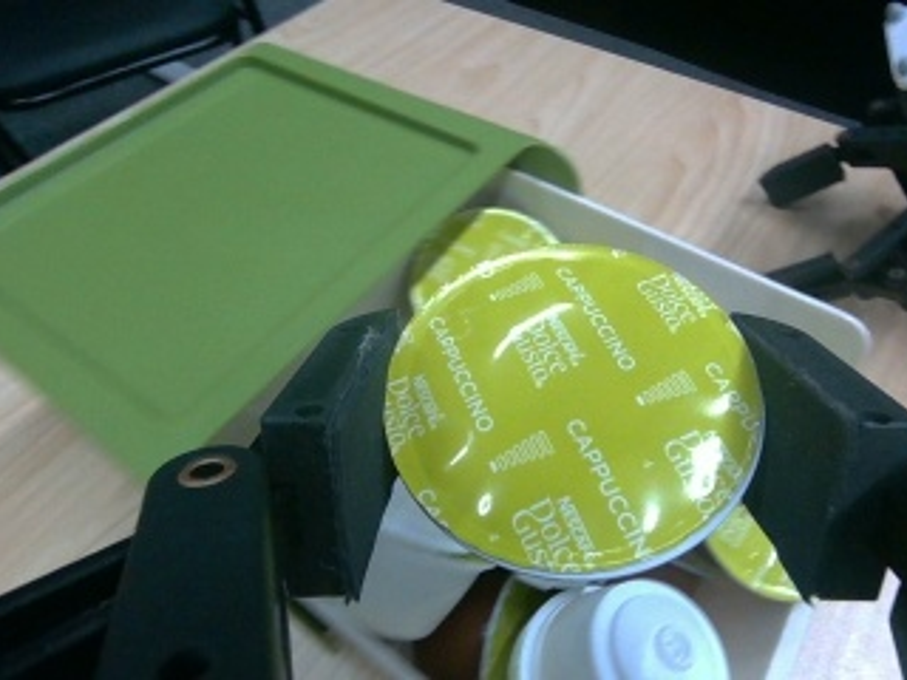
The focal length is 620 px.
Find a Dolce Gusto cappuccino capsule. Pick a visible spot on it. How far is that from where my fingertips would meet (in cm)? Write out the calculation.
Where the fingertips would meet: pixel (557, 381), depth ≈ 11.4 cm
Dolce Gusto cappuccino capsule: pixel (573, 409), depth ≈ 7.6 cm
Forward = object depth − fingertip depth = 7.6 − 11.4 = -3.8 cm
Right of the fingertips ≈ -0.1 cm
Down from the fingertips ≈ 0.1 cm
Total distance = √(forward² + right² + down²) = √((-3.8)² + (-0.1)² + 0.1²) = 3.8 cm
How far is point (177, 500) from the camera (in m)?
0.061
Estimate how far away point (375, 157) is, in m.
0.191
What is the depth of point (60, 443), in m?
0.272
